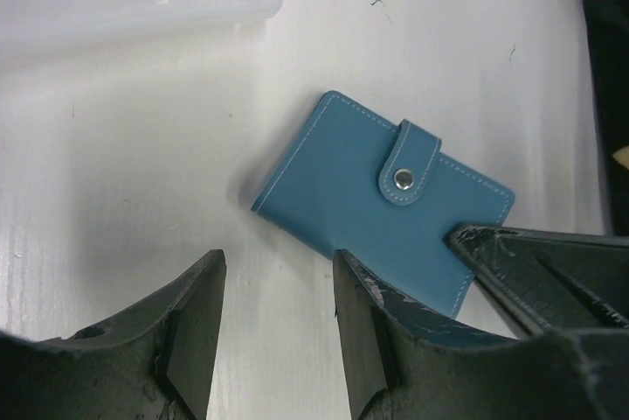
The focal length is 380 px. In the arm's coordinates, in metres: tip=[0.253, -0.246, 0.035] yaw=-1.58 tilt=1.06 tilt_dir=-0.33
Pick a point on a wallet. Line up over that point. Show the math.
Wallet: pixel (366, 192)
Spot straight below the gripper: (249, 256)
Error right in the picture ≈ 0.047 m
Error up in the picture ≈ 0.028 m
Picture right, in the arm's axes = (cos(yaw), sin(yaw)) = (cos(-1.58), sin(-1.58)) = (-0.009, -1.000)
Picture up, in the arm's axes = (-sin(yaw), cos(yaw)) = (1.000, -0.009)
Move = error right × picture right + error up × picture up = 0.047 × (-0.009, -1.000) + 0.028 × (1.000, -0.009) = (0.028, -0.047) m
Goal = tip + move = (0.253, -0.246) + (0.028, -0.047) = (0.281, -0.293) m
Distance to move = √(0.028² + (-0.047)²) = 0.055 m
Lined up already (within 0.02 m)? 0.055 ≥ 0.02, so no
